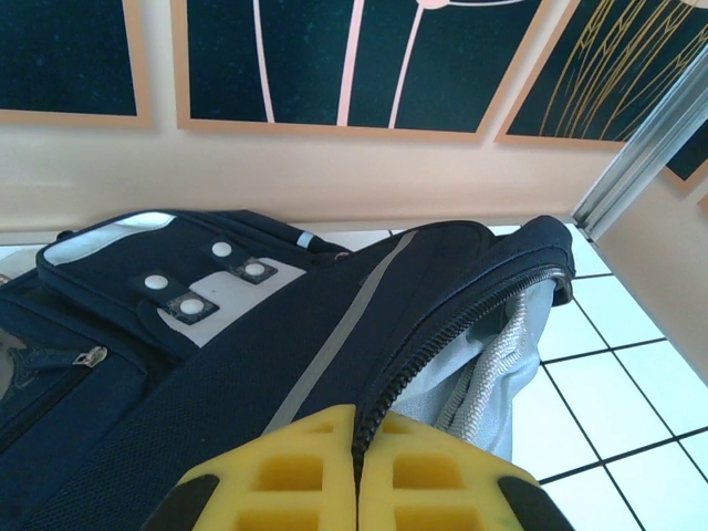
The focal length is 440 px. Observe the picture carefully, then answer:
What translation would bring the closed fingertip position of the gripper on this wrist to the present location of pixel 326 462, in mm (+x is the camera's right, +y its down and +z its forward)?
(-5, -3, -25)

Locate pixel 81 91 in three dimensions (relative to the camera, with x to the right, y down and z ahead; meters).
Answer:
(-0.214, -0.140, 0.342)

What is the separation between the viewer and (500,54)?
16.96 inches

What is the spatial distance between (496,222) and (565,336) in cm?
19.4

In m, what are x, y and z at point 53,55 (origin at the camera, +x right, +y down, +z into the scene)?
(-0.220, -0.156, 0.319)

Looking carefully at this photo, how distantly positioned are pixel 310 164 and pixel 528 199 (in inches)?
13.26

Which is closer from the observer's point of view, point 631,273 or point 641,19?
point 641,19

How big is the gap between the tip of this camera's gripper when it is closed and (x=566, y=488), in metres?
0.36

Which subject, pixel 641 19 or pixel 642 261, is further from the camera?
pixel 642 261

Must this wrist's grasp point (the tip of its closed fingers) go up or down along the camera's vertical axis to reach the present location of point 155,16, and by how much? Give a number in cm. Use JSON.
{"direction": "up", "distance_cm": 22.0}

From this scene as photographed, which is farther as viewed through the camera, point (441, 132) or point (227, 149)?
point (441, 132)

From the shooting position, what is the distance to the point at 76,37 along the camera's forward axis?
12.40 inches

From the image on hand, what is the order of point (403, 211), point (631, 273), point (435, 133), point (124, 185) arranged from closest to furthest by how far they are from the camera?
point (124, 185) → point (435, 133) → point (403, 211) → point (631, 273)

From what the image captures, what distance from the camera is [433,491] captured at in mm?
61

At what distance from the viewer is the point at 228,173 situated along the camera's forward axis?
1.444 ft

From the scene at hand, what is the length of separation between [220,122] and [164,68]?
6.4 centimetres

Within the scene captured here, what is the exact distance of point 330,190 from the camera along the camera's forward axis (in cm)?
49.9

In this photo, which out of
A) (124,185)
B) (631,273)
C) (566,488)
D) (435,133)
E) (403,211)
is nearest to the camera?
(566,488)

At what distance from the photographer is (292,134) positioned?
0.43 meters

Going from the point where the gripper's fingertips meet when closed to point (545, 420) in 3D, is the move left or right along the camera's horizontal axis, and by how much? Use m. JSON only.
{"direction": "right", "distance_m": 0.178}

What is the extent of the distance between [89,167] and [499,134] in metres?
0.43

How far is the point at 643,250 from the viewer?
0.61 metres

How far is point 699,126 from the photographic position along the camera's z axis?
0.54m

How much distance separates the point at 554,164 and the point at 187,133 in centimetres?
46.0

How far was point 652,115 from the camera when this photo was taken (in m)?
0.56

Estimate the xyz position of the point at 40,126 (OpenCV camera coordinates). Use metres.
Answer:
(-0.254, -0.115, 0.353)

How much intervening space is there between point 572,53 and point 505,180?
16.7 cm
